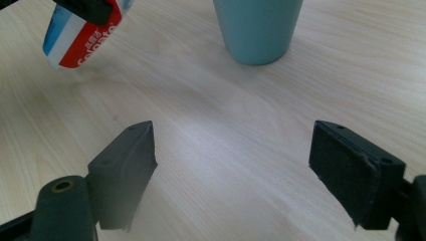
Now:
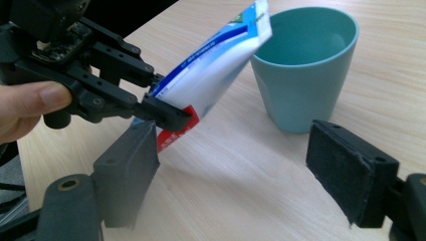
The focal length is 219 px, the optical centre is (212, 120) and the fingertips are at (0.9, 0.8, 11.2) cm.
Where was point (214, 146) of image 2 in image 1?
[167, 77]
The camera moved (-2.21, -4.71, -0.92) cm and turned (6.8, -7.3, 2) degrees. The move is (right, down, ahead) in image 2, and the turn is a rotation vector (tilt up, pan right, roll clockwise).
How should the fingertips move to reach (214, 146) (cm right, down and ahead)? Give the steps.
Same point in image 1: (167, 77)
Lens distortion: small
Corrected for the turn = (167, 77) rotated by (-6.8, 7.3, -2) degrees = (195, 105)
Disparity in y = 105 - 146 = -41 px
Pixels from centre = 105 - 120 = -15 px
Depth = (focal length · move down - pixels from centre · move ahead) / disparity = (219 · (-4.71) - (-15) · (-0.92)) / (-41) = (-1031.49 - 13.8) / (-41) = -1045.29 / (-41) = 25.5 cm
Right of the camera = (x - centre x) · depth / focal length = (214 - 212) · 25.5 / 219 = 0.2 cm
Down from the camera = (y - centre y) · depth / focal length = (146 - 120) · 25.5 / 219 = 3.0 cm
From the fingertips = (right, down, depth) - fingertips = (0.2, 3.0, 25.5) - (0.9, 0.8, 11.2) = (-0.7, 2.2, 14.3) cm
Between the fingers? no
